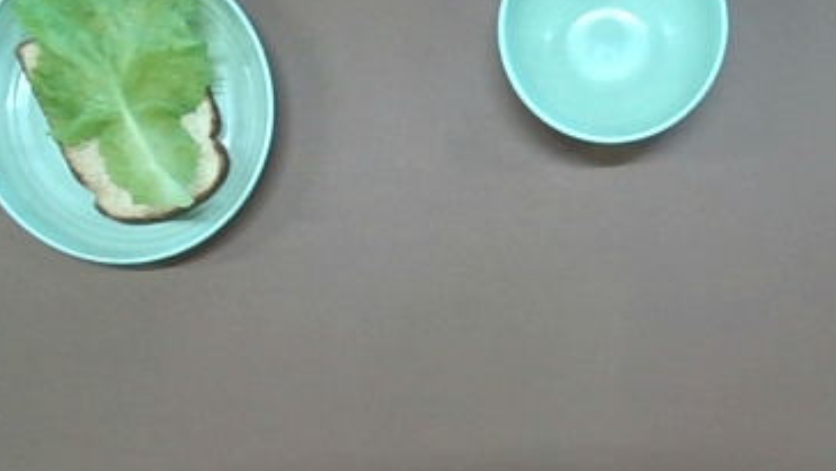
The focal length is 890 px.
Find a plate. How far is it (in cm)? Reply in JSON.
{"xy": [21, 166], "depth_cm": 57.6}
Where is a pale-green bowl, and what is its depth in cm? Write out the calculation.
Position in the image: (614, 5)
Endpoints: (499, 25), (729, 25)
Size in the image = 729 - 499 = 230 px
True size: about 13.6 cm
Distance = focal length * true size / size in the image = 890 * 13.6 / 230 = 52.6 cm
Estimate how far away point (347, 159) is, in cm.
58.6
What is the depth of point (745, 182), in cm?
58.1
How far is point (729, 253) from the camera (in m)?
0.586
